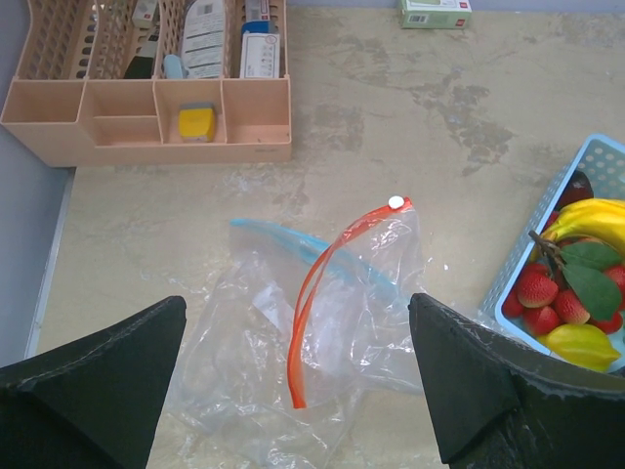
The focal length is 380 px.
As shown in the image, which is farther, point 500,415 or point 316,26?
point 316,26

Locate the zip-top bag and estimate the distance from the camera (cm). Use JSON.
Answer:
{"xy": [342, 322], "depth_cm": 43.2}

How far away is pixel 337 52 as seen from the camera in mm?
604

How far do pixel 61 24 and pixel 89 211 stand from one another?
28.5 centimetres

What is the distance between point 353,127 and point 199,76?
225 mm

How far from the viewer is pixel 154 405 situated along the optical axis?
0.12m

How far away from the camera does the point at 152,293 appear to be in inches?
17.56

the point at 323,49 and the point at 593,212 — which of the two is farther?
the point at 323,49

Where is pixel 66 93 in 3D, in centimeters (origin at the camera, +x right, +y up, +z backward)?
(-30.3, 17.5, -45.4)

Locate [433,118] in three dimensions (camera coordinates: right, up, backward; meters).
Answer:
(0.173, 0.178, -0.565)

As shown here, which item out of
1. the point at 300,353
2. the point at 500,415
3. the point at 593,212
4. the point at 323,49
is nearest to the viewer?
the point at 500,415

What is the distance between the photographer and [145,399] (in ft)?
0.37

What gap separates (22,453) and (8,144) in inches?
19.98

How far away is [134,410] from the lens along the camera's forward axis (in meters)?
0.10

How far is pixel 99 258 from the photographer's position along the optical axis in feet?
1.50

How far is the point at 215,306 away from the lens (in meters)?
0.44

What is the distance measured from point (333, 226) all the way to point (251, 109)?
7.53 inches

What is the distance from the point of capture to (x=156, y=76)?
1.489ft
